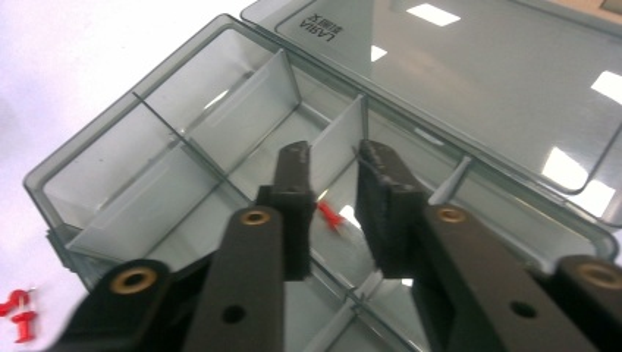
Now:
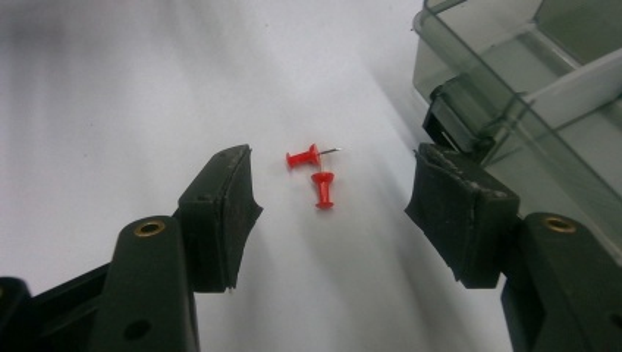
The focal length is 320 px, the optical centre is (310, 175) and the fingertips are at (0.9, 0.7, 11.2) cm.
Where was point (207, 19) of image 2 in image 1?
out of view
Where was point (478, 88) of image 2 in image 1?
[57, 238]
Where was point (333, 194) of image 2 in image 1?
[33, 327]
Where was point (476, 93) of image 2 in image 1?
[58, 241]
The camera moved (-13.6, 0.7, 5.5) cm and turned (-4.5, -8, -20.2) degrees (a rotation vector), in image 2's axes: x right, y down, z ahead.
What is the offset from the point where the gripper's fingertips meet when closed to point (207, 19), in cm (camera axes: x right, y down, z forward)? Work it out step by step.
Match in image 1: out of view, so can't triangulate
Estimated depth ≈ 18.5 cm
Right of the camera = (x - centre x) · depth / focal length = (207 - 310) · 18.5 / 320 = -6.0 cm
Down from the camera = (y - centre y) · depth / focal length = (19 - 175) · 18.5 / 320 = -9.0 cm
Offset = (right, down, depth) - fingertips = (-6.0, -9.0, 18.5) - (0.9, 0.7, 11.2) = (-6.9, -9.7, 7.3) cm
Between the fingers? no
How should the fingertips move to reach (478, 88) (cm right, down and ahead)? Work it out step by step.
Match in image 1: (57, 238)
Lens distortion: small
Without the rotation = (57, 238) rotated by (4.5, 8, 20.2) degrees = (121, 133)
Shift in x = 121 - 478 = -357 px
Pixels from centre = 121 - 310 = -189 px
Depth = (focal length · move right - pixels from centre · move ahead) / shift = (320 · (-13.6) - (-189) · 5.5) / (-357) = (-4352 - (-1039.5)) / (-357) = -3312.5 / (-357) = 9.3 cm
Right of the camera = (x - centre x) · depth / focal length = (478 - 310) · 9.3 / 320 = 4.9 cm
Down from the camera = (y - centre y) · depth / focal length = (88 - 175) · 9.3 / 320 = -2.5 cm
Offset = (right, down, depth) - fingertips = (4.9, -2.5, 9.3) - (0.9, 0.7, 11.2) = (4.0, -3.2, -1.9) cm
Between the fingers? no
